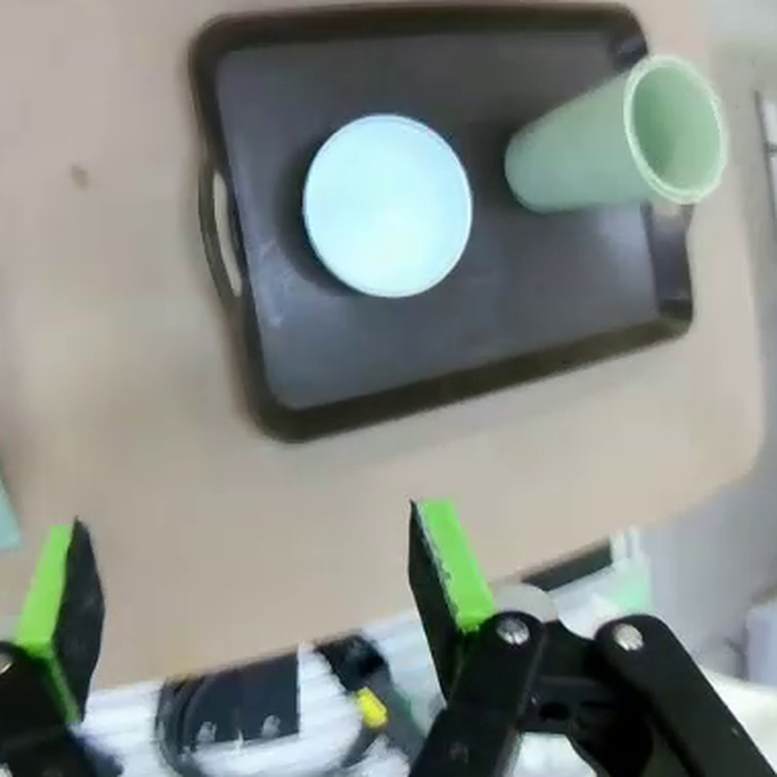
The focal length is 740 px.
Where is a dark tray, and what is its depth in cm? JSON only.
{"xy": [536, 317], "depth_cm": 56.2}
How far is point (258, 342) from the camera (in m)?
0.497
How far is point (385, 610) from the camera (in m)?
0.534
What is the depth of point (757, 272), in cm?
178.8
